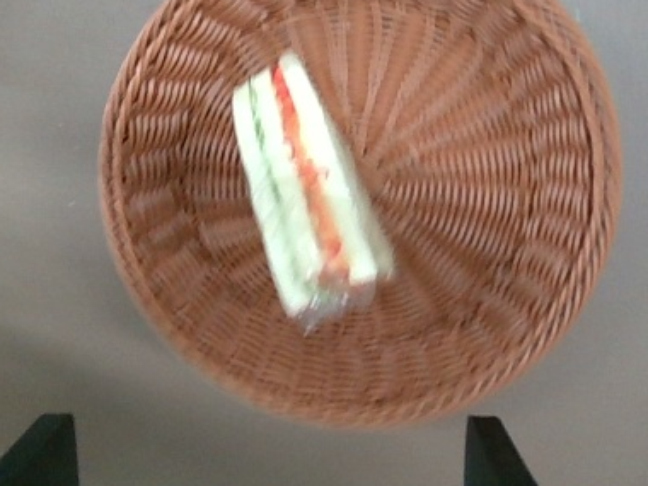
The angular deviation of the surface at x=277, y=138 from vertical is 41°.
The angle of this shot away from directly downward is 17°.
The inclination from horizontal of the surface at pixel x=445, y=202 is 1°.
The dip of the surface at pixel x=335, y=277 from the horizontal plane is 23°.
